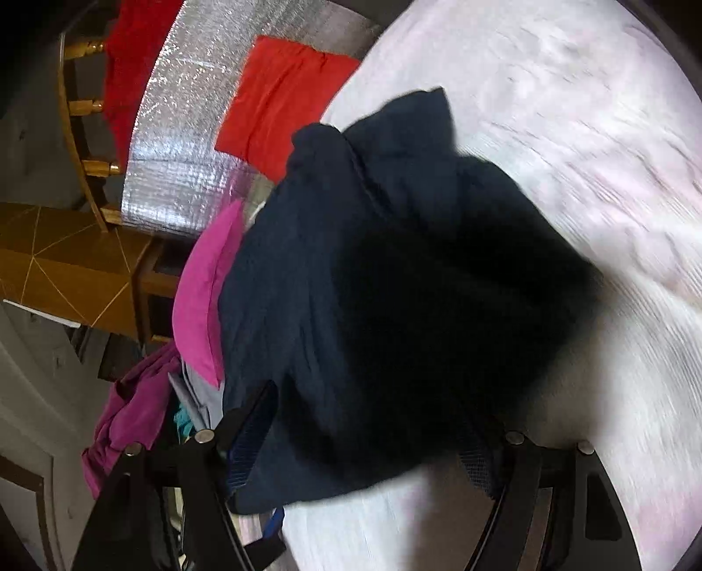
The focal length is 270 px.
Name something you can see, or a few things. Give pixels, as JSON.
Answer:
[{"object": "garment", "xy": [395, 285]}]

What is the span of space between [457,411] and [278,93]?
728 mm

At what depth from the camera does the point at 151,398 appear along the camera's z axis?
0.619 meters

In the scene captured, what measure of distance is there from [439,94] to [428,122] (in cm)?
3.0

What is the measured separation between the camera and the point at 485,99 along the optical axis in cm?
10.3

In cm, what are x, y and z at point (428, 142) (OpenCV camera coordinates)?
(4.3, -9.8, 13.2)

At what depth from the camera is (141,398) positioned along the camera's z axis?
0.615 meters

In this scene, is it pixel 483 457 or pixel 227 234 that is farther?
pixel 227 234

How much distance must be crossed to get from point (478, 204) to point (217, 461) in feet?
0.447

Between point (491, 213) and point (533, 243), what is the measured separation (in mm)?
23

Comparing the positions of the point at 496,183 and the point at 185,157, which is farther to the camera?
the point at 185,157

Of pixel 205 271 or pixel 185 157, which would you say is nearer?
pixel 205 271

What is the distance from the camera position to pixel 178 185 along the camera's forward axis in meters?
0.705

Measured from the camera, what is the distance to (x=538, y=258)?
8.2 cm

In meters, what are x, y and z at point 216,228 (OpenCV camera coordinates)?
(-0.271, -0.158, 0.463)

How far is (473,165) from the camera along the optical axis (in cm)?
10.3

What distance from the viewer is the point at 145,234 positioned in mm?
831

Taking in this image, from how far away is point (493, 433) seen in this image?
0.068m
